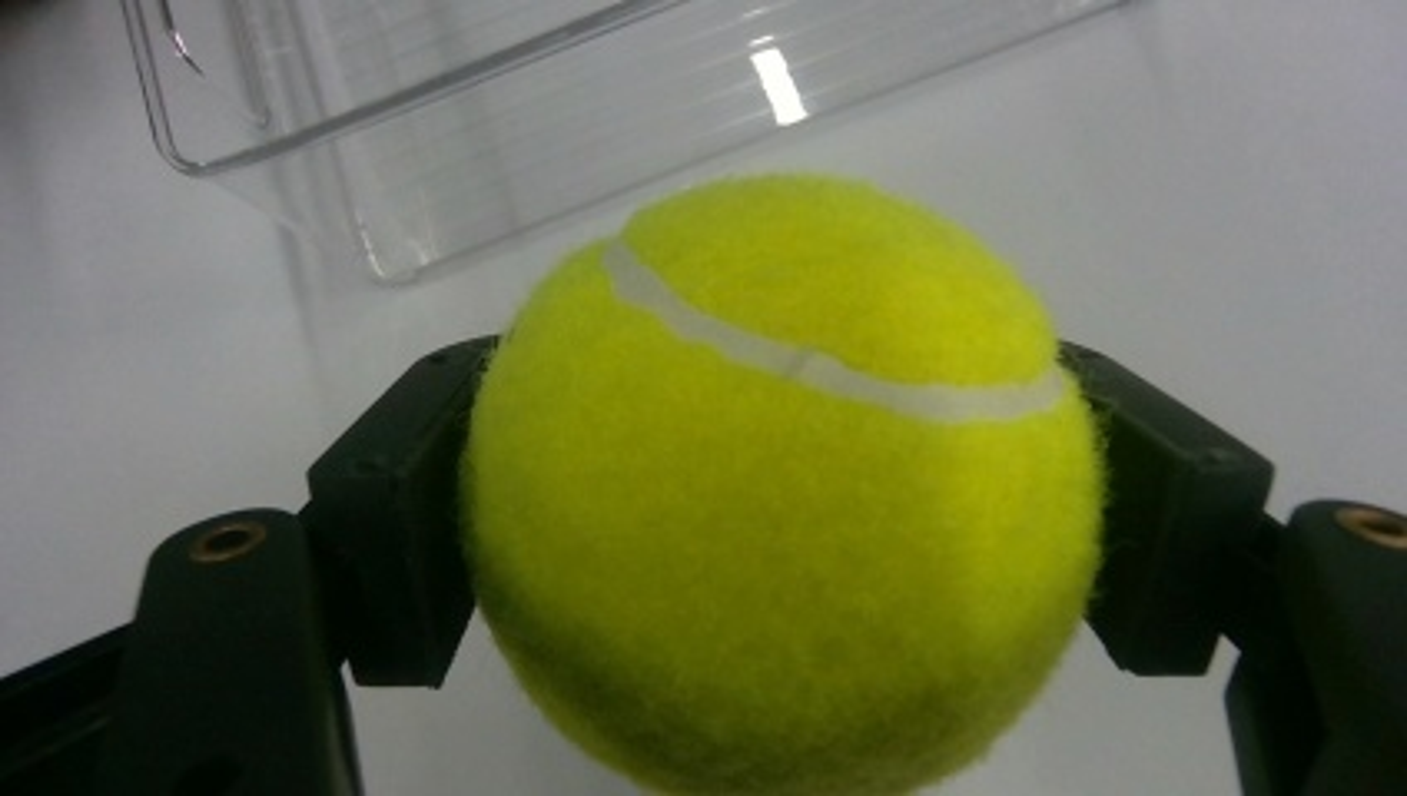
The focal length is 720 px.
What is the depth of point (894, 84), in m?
0.220
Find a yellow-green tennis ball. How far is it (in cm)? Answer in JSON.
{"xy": [784, 456], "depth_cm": 6.3}
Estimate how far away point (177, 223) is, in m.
0.228
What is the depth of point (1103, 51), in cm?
21.5
